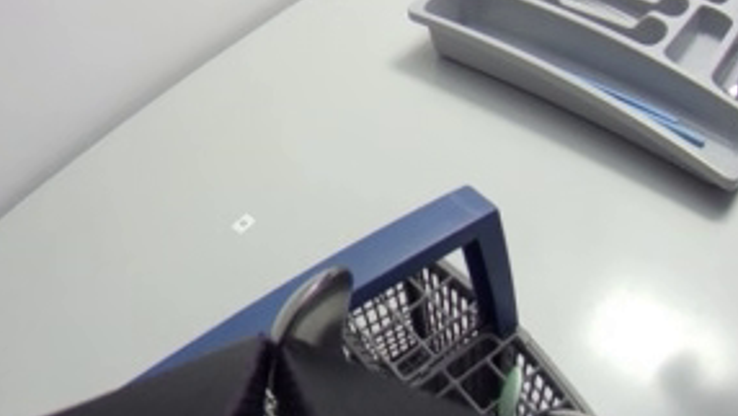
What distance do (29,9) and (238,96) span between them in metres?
0.255

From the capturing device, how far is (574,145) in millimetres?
485

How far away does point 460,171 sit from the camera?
49.2cm

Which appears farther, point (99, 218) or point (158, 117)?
point (158, 117)

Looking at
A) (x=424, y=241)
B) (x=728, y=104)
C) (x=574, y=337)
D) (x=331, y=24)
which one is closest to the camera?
(x=424, y=241)

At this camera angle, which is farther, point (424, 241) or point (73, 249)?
point (73, 249)

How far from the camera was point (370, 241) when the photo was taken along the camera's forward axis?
0.183 meters

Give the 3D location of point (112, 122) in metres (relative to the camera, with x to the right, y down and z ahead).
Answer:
(-0.311, -0.105, 0.659)

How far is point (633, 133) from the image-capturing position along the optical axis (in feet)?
1.499

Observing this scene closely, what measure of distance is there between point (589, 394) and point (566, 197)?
0.165m

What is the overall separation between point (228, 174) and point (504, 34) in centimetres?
32.5

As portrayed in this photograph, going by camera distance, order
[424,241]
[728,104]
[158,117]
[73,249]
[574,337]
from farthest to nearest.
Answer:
[158,117] → [73,249] → [728,104] → [574,337] → [424,241]

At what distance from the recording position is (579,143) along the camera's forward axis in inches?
19.10

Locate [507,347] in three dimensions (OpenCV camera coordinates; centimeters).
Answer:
(6.3, 6.1, 25.1)

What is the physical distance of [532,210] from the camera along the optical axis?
45.0 cm

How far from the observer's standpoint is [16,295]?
49.5 centimetres

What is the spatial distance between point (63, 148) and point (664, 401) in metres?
0.657

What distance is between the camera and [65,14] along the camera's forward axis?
55.3cm

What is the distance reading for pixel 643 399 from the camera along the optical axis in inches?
13.08

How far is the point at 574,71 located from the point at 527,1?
8.3 centimetres

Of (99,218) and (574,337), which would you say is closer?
(574,337)

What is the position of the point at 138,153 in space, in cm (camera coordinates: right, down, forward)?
(-25.2, -6.0, 60.4)

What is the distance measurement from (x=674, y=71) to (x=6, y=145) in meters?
0.693
